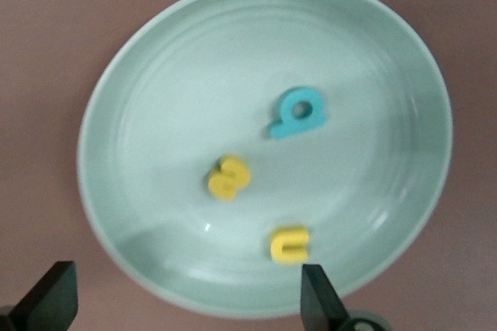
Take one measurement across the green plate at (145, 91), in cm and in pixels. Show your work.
Real size ≈ 19.4 cm
Edges: (78, 147), (451, 147)
Size in the image = 451 - 78 = 373 px
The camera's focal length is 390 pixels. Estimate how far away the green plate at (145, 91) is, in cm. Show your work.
Depth = focal length · real size / size in the image = 390 · 19.4 / 373 = 20.3 cm
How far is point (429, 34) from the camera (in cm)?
21.1
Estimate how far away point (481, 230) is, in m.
0.263
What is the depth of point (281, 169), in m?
0.230
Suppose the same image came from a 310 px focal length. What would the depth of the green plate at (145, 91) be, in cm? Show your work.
Depth = focal length · real size / size in the image = 310 · 19.4 / 373 = 16.1 cm
